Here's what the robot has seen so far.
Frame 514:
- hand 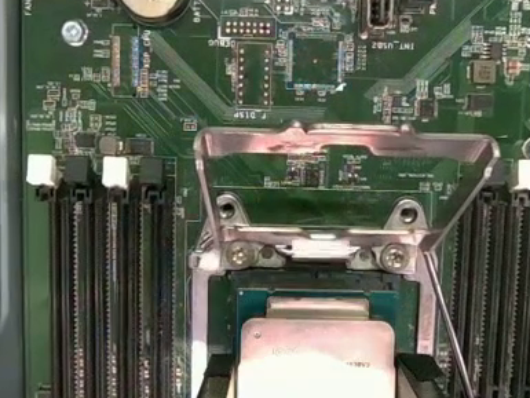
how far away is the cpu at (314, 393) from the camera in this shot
Somewhere near 0.151m.
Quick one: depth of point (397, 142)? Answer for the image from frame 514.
Its depth is about 0.166m.
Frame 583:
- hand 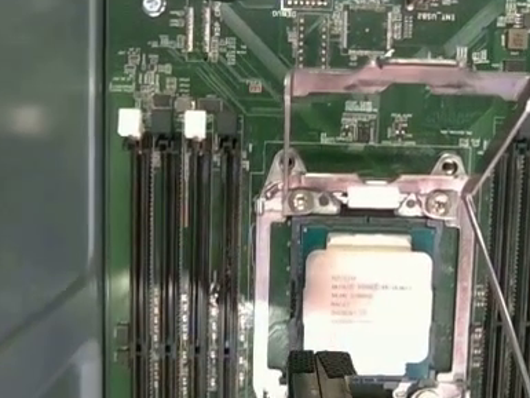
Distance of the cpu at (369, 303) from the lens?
Roughly 0.187m.
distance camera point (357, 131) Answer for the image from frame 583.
About 0.187m.
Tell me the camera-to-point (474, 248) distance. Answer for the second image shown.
Roughly 0.190m.
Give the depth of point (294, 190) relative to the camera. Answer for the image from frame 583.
Depth: 0.185m.
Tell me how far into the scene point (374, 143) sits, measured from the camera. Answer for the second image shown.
It's about 0.188m away.
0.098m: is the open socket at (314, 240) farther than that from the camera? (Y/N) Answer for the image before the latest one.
Y
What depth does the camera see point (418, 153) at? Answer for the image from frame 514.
Looks like 0.166m.
